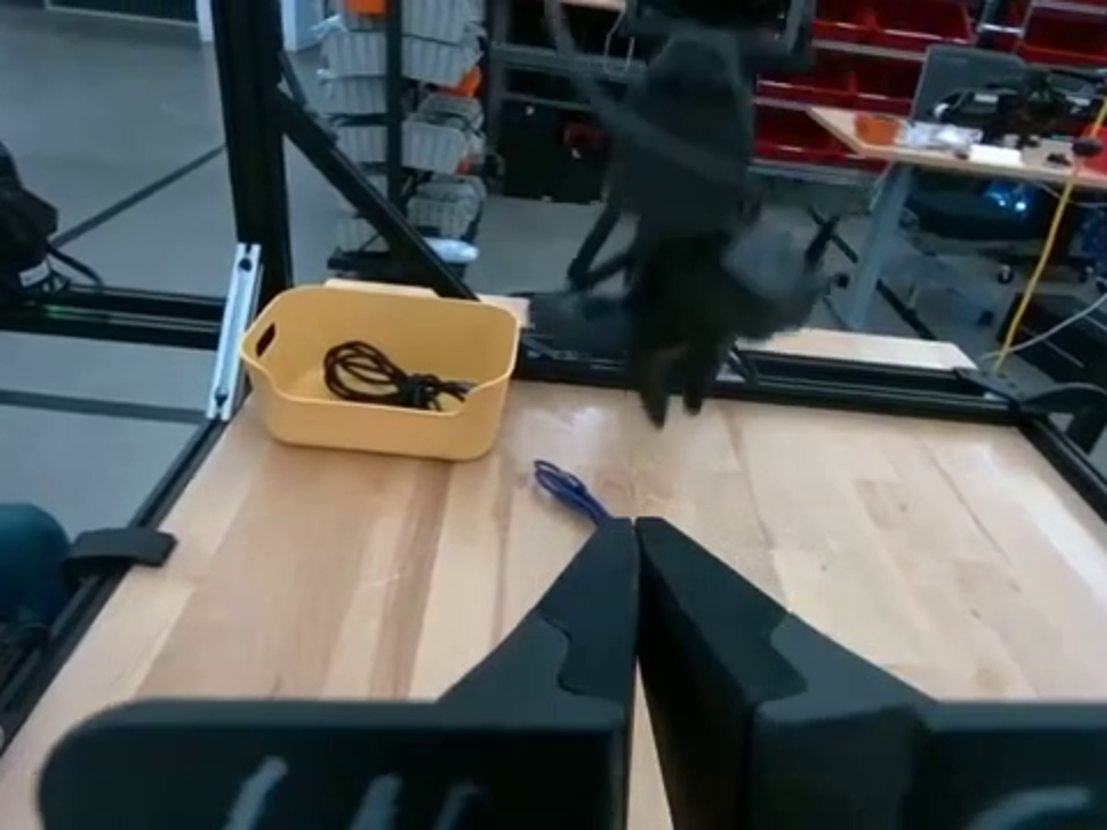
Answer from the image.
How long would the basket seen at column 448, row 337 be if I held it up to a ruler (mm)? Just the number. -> 198
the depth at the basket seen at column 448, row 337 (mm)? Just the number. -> 622
